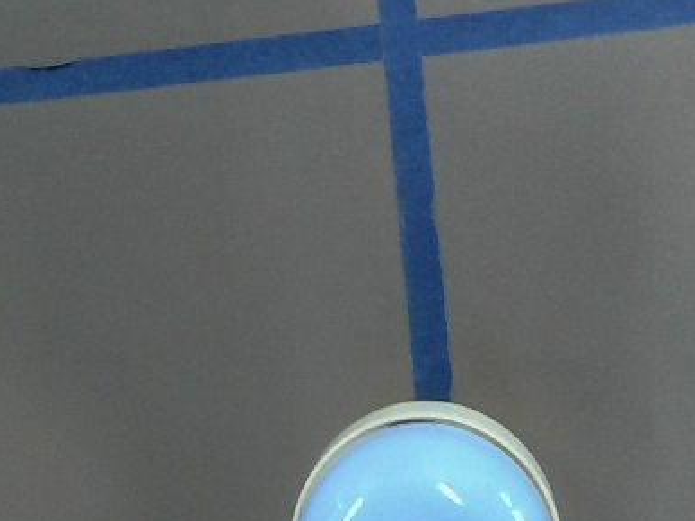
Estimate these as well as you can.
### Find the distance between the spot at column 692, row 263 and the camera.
The camera is separated from the spot at column 692, row 263 by 20.6 centimetres.

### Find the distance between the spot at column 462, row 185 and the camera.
The camera is separated from the spot at column 462, row 185 by 21.2 centimetres.

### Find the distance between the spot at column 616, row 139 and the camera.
The camera is separated from the spot at column 616, row 139 by 20.7 centimetres.

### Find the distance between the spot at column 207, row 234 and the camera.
The camera is separated from the spot at column 207, row 234 by 22.2 centimetres.

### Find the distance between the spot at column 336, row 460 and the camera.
The camera is separated from the spot at column 336, row 460 by 18.6 centimetres.

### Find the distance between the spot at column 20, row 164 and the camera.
The camera is separated from the spot at column 20, row 164 by 22.8 centimetres.

